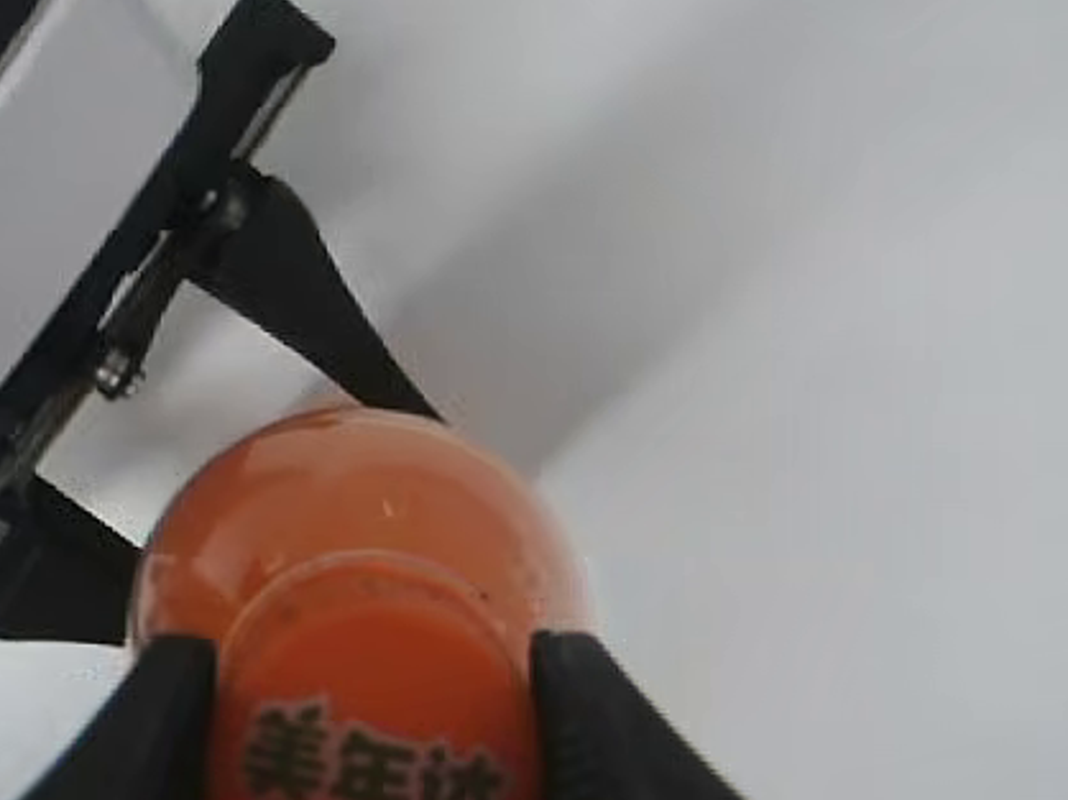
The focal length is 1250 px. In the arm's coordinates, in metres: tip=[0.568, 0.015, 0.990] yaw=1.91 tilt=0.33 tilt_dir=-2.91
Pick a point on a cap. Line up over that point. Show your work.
Cap: at (371, 775)
Spot straight below the gripper: (376, 732)
Offset right in the picture: about -0.001 m
Offset up in the picture: about 0.003 m
Picture right, in the arm's axes = (cos(yaw), sin(yaw)) = (cos(1.91), sin(1.91)) = (-0.333, 0.943)
Picture up, in the arm's axes = (-sin(yaw), cos(yaw)) = (-0.943, -0.333)
Move = offset right * picture right + offset up * picture up = -0.001 * (-0.333, 0.943) + 0.003 * (-0.943, -0.333) = (-0.002, -0.002) m
New position = tip + move = (0.568, 0.015) + (-0.002, -0.002) = (0.566, 0.013) m
Distance to move = sqrt((-0.002)^2 + (-0.002)^2) = 0.003 m
Lined up before moving (within 0.02 m)? 0.003 < 0.02, so yes
